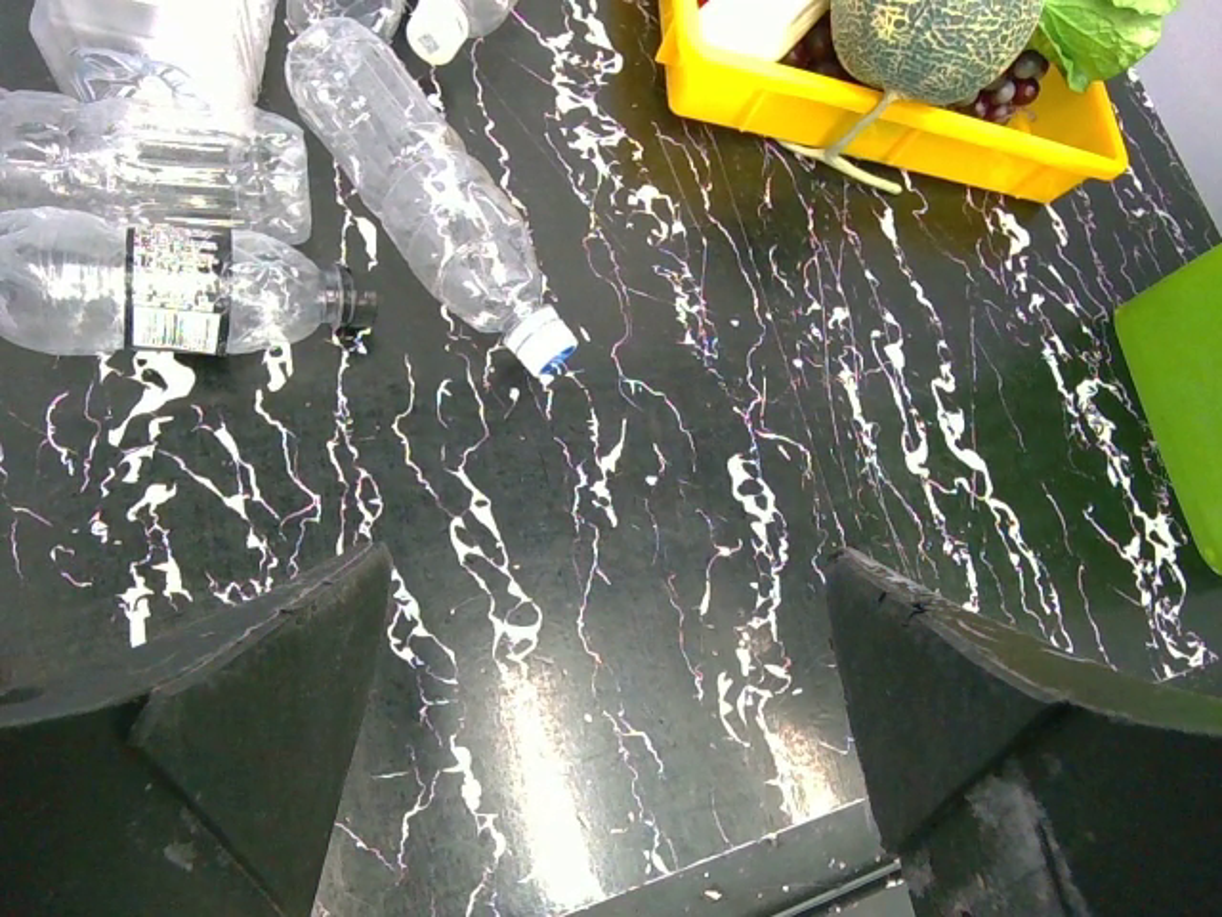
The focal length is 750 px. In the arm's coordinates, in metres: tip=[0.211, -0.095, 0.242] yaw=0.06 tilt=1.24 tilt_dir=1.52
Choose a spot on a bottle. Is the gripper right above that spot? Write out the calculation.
Bottle: pixel (461, 234)
Spot straight below the gripper: (460, 664)
Gap right in the image ≈ -0.022 m
Gap up in the image ≈ 0.204 m
Image right, in the arm's axes = (cos(yaw), sin(yaw)) = (cos(0.06), sin(0.06)) = (0.998, 0.060)
Image up, in the arm's axes = (-sin(yaw), cos(yaw)) = (-0.060, 0.998)
Move = gap right × image right + gap up × image up = -0.022 × (0.998, 0.060) + 0.204 × (-0.060, 0.998) = (-0.034, 0.202) m
New position = tip + move = (0.211, -0.095) + (-0.034, 0.202) = (0.177, 0.107) m
Length of the move = √((-0.034)² + 0.202²) = 0.205 m
Lined up (within 0.02 m)? 0.205 ≥ 0.02, so no
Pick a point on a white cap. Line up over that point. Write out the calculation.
White cap: pixel (541, 342)
Spot straight below the gripper: (460, 664)
Gap right in the image ≈ 0.023 m
Gap up in the image ≈ 0.156 m
Image right, in the arm's axes = (cos(yaw), sin(yaw)) = (cos(0.06), sin(0.06)) = (0.998, 0.060)
Image up, in the arm's axes = (-sin(yaw), cos(yaw)) = (-0.060, 0.998)
Move = gap right × image right + gap up × image up = 0.023 × (0.998, 0.060) + 0.156 × (-0.060, 0.998) = (0.014, 0.157) m
New position = tip + move = (0.211, -0.095) + (0.014, 0.157) = (0.225, 0.062) m
Length of the move = √(0.014² + 0.157²) = 0.158 m
Already lined up (within 0.02 m)? 0.158 ≥ 0.02, so no
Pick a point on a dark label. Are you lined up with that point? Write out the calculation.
Dark label: pixel (176, 262)
Spot straight below the gripper: (460, 664)
Gap right in the image ≈ -0.141 m
Gap up in the image ≈ 0.158 m
Image right, in the arm's axes = (cos(yaw), sin(yaw)) = (cos(0.06), sin(0.06)) = (0.998, 0.060)
Image up, in the arm's axes = (-sin(yaw), cos(yaw)) = (-0.060, 0.998)
Move = gap right × image right + gap up × image up = -0.141 × (0.998, 0.060) + 0.158 × (-0.060, 0.998) = (-0.150, 0.149) m
New position = tip + move = (0.211, -0.095) + (-0.150, 0.149) = (0.061, 0.054) m
Length of the move = √((-0.150)² + 0.149²) = 0.211 m
Lined up (within 0.02 m)? 0.211 ≥ 0.02, so no
